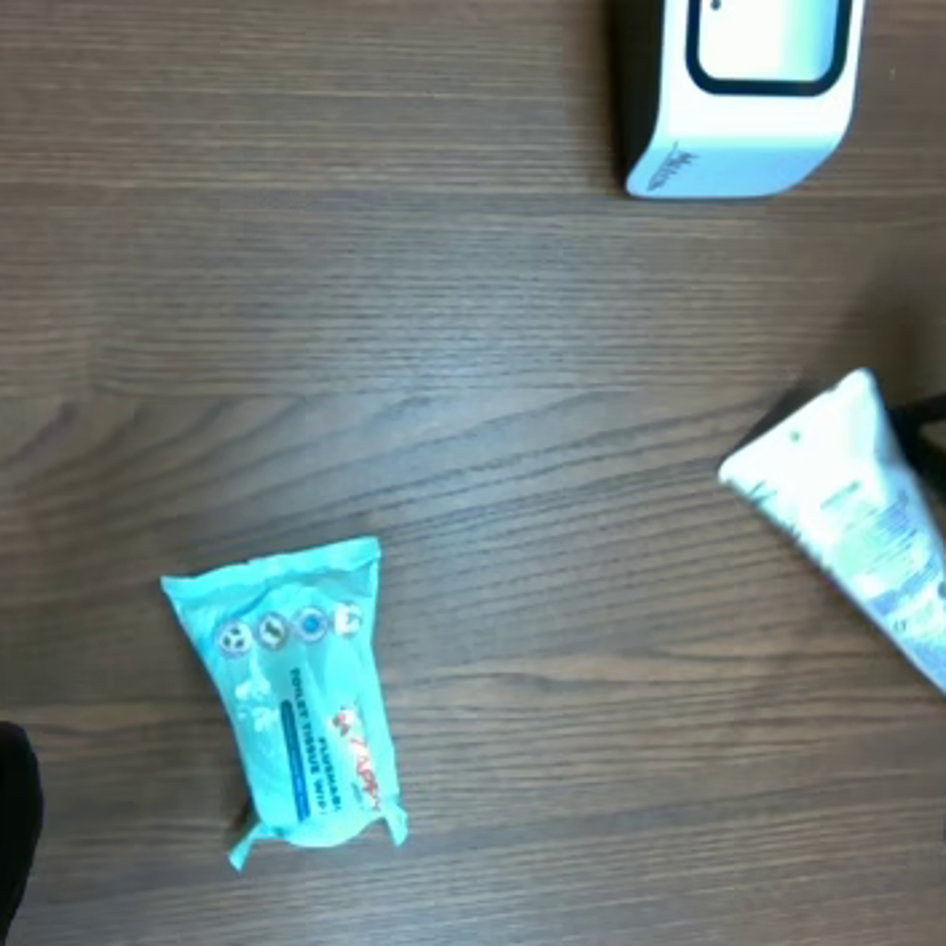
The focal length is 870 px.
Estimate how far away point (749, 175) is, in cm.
39.4
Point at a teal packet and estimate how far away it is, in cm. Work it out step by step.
Position in the image: (277, 612)
Opposite edges: (269, 559), (327, 845)
Size in the image = √((327 − 269)² + (845 − 559)²) = 292 px
Physical size ≈ 11.7 cm
Depth = focal length × physical size / size in the image = 870 × 11.7 / 292 = 34.9 cm
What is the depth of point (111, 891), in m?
0.352
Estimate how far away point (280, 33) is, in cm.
38.0
